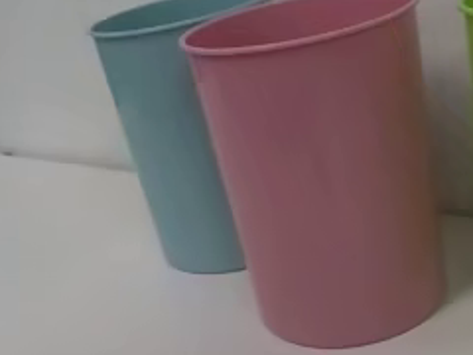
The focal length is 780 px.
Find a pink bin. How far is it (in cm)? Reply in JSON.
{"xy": [322, 137], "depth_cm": 48.5}
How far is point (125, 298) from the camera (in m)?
0.681
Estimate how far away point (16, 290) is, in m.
0.732
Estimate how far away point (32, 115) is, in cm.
106.8
